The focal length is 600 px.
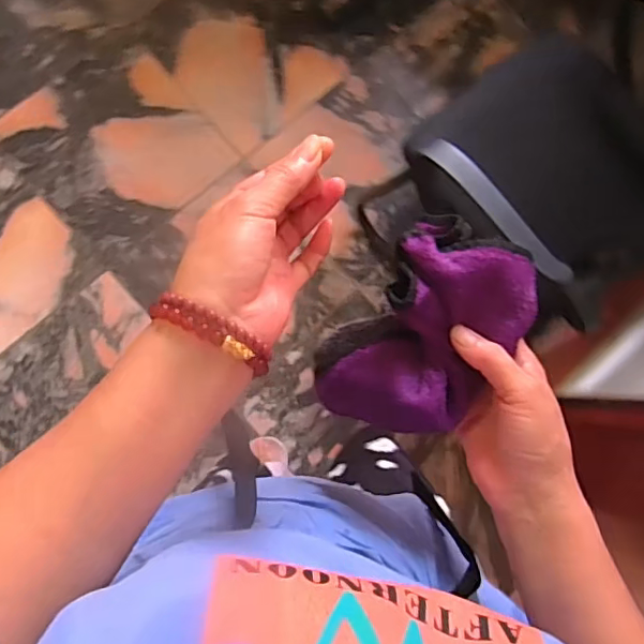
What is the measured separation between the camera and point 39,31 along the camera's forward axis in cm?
135.7

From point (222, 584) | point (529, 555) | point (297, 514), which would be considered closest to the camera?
point (222, 584)

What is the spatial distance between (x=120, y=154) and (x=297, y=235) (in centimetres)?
109.9

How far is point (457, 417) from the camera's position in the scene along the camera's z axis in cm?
40.7

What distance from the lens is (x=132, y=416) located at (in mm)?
291

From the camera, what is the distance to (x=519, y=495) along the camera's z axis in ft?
1.264

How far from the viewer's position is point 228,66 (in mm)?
1405

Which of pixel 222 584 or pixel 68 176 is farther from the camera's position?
pixel 68 176

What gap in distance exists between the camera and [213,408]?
1.041 feet

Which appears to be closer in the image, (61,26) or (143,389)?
(143,389)

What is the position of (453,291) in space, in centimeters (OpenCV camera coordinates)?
(8.5, -1.9, 38.8)

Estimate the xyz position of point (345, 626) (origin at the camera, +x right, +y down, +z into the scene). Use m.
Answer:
(0.010, 0.124, 0.246)

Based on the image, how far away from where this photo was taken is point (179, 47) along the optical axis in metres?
1.395

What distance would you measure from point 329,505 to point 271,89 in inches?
46.63

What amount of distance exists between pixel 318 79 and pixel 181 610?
136.7 cm

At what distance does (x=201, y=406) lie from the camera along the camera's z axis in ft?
1.027

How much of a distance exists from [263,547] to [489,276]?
0.216 m

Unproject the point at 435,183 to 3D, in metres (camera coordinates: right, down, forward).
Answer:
(0.187, -0.227, 0.990)

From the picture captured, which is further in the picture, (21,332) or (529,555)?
(21,332)

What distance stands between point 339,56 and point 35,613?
140.6 cm

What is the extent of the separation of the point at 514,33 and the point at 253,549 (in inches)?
64.39

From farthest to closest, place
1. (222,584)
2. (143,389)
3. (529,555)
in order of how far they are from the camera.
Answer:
(529,555), (143,389), (222,584)

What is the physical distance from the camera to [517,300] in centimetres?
39.6
